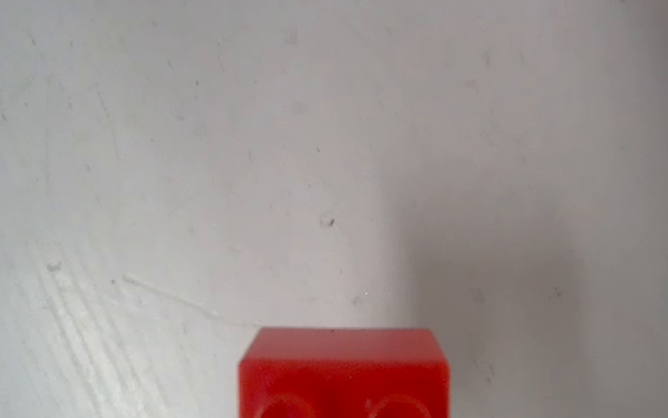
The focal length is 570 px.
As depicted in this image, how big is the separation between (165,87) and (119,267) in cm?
4.7

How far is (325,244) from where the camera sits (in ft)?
0.510

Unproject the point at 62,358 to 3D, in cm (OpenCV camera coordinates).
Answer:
(-7.5, 3.9, 15.6)

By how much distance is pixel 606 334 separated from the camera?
0.508 ft

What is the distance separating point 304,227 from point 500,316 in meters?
0.058

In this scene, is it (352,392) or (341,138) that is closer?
(352,392)

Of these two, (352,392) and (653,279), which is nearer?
(352,392)

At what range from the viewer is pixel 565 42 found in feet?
0.510

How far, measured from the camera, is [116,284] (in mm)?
156

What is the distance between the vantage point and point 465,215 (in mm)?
155

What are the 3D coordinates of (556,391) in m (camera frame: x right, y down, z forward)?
(0.061, 0.047, 0.155)

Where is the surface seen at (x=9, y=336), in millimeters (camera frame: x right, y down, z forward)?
(-89, 33, 156)

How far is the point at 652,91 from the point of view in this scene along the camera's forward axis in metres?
0.155

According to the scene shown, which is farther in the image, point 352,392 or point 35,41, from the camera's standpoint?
point 35,41

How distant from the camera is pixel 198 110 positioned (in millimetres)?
156

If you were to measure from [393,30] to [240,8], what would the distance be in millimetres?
41

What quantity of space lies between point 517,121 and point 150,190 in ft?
0.330

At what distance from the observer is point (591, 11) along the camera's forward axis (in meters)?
0.155

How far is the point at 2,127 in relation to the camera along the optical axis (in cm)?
15.6

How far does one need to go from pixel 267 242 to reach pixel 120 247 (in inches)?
1.58
